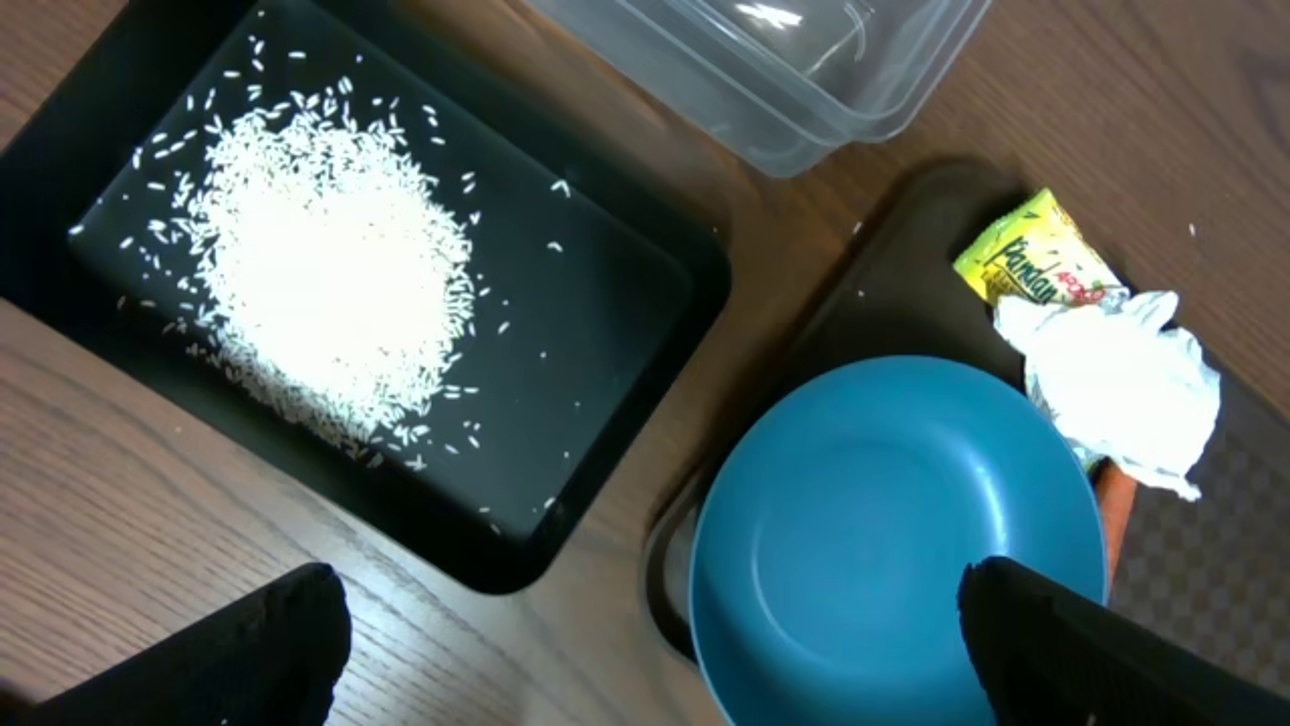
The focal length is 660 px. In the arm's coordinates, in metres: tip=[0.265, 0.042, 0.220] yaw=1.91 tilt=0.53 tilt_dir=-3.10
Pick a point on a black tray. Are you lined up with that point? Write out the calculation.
Black tray: pixel (611, 303)
Where the gripper would land: (569, 453)
Gap right in the image ~ 0.021 m
Gap up in the image ~ 0.073 m
Image right, in the arm's axes = (cos(yaw), sin(yaw)) = (cos(1.91), sin(1.91)) = (-0.333, 0.943)
Image up, in the arm's axes = (-sin(yaw), cos(yaw)) = (-0.943, -0.333)
Move = gap right * image right + gap up * image up = 0.021 * (-0.333, 0.943) + 0.073 * (-0.943, -0.333) = (-0.076, -0.005) m
Target = tip + move = (0.265, 0.042) + (-0.076, -0.005) = (0.189, 0.037) m
Distance to move = sqrt((-0.076)**2 + (-0.005)**2) = 0.076 m
Lined up (within 0.02 m)? 0.076 >= 0.02, so no
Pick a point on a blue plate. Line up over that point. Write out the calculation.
Blue plate: pixel (901, 474)
Where the gripper would land: (569, 453)
Gap right in the image ~ 0.173 m
Gap up in the image ~ -0.012 m
Image right, in the arm's axes = (cos(yaw), sin(yaw)) = (cos(1.91), sin(1.91)) = (-0.333, 0.943)
Image up, in the arm's axes = (-sin(yaw), cos(yaw)) = (-0.943, -0.333)
Move = gap right * image right + gap up * image up = 0.173 * (-0.333, 0.943) + (-0.012) * (-0.943, -0.333) = (-0.046, 0.167) m
Target = tip + move = (0.265, 0.042) + (-0.046, 0.167) = (0.219, 0.209) m
Distance to move = sqrt((-0.046)**2 + 0.167**2) = 0.173 m
Lined up already (within 0.02 m)? 0.173 >= 0.02, so no
